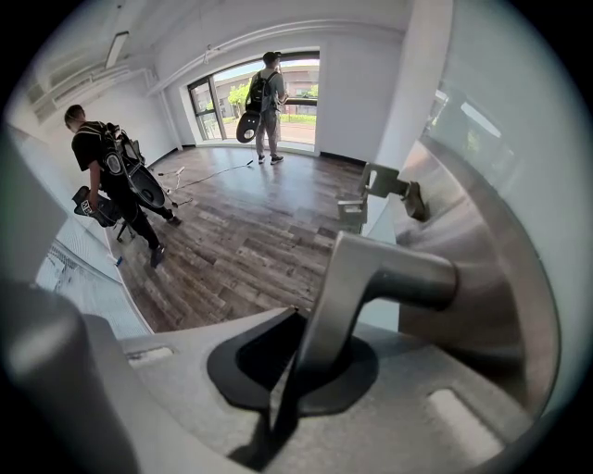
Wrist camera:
[INFO] farther one between the spot at column 304, row 290 and the spot at column 258, row 179: the spot at column 258, row 179
[INFO] farther one between the spot at column 360, row 156 and the spot at column 205, row 230: the spot at column 360, row 156
[INFO] farther one between the spot at column 318, row 125 and the spot at column 181, row 266: the spot at column 318, row 125
